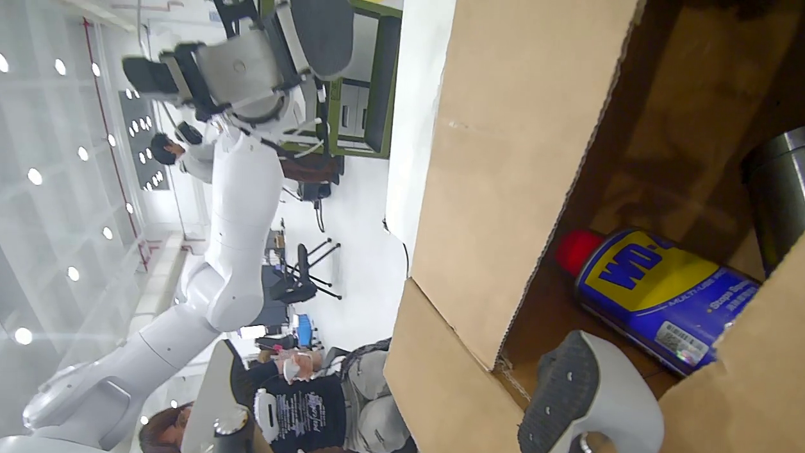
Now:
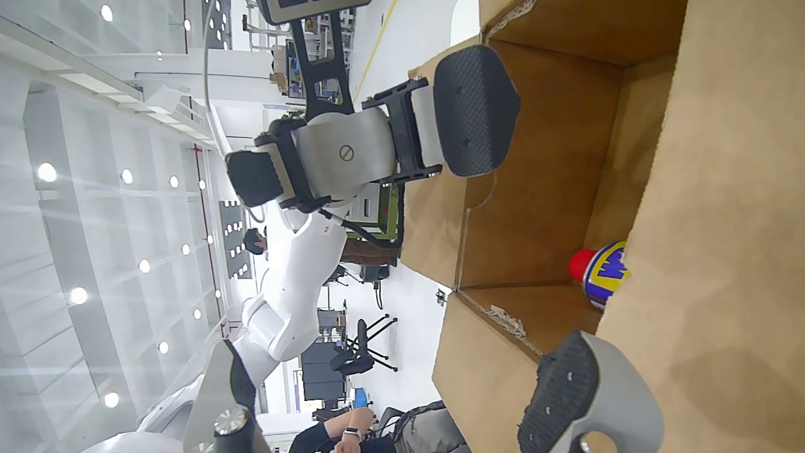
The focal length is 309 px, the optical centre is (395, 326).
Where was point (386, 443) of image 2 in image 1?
[333, 382]
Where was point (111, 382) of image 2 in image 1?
[18, 316]
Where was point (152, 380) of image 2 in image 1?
[67, 312]
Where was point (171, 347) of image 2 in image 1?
[82, 273]
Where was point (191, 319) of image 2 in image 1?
[102, 239]
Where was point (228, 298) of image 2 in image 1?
[143, 213]
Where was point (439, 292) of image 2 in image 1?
[385, 219]
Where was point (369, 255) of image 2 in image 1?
[308, 169]
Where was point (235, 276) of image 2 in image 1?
[148, 186]
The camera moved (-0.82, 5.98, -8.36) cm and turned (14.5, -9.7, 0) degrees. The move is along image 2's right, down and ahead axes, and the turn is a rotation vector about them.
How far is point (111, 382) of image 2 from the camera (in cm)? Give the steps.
Same point in image 1: (18, 316)
Lens distortion: too large to triangulate
Depth ≈ 435.3 cm
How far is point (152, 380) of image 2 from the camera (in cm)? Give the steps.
Same point in image 1: (67, 312)
Lens distortion: too large to triangulate
Depth ≈ 503.6 cm
